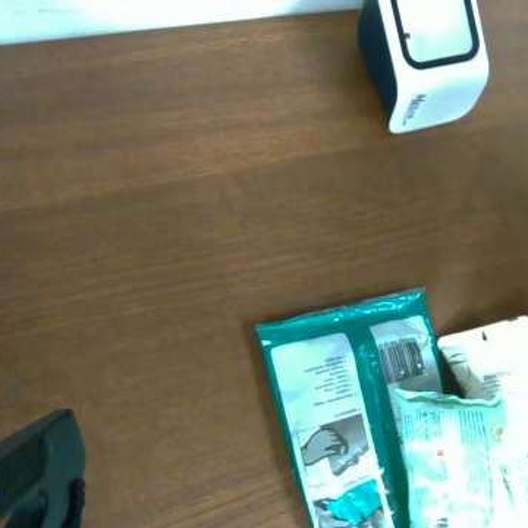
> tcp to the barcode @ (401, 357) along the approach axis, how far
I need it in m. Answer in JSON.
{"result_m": 0.235}
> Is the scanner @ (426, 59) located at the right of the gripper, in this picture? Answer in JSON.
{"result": true}
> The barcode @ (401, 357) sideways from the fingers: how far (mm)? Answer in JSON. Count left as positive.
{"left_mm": -63}
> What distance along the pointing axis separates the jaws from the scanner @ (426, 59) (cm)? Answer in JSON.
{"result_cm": 35.3}
